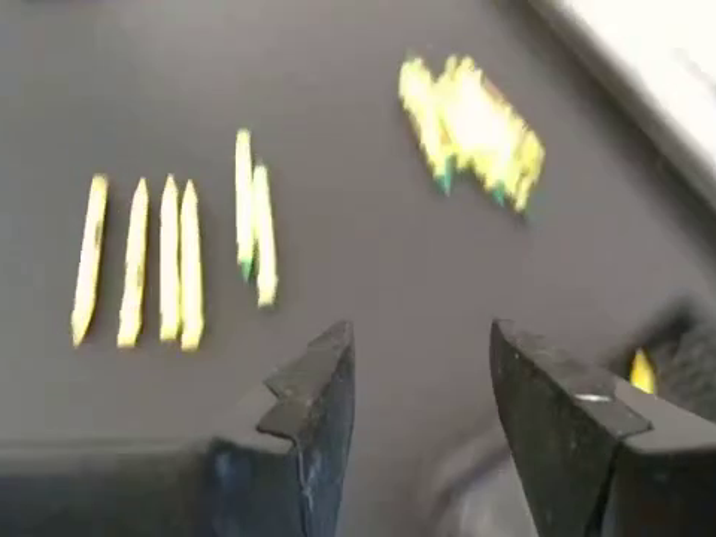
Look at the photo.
depth of point (x=318, y=491)
Report lengths in cm.
roughly 7.0 cm
From this vantage point, how far off is point (x=272, y=425)? Report lengths in cm.
roughly 6.3 cm
Quick check: how far is point (x=99, y=334) from point (x=318, y=491)? Report lengths in cm.
roughly 22.9 cm
Would point (x=591, y=331) be farther from the viewpoint than point (x=579, y=385)? (yes/no)
yes
Need depth of point (x=99, y=334) from the camera. Report lengths in cm.
roughly 25.9 cm
what depth is point (x=552, y=404) at
Report lengths in cm.
roughly 7.4 cm
Let me know the depth of point (x=613, y=427). Report lengths in cm.
roughly 5.9 cm
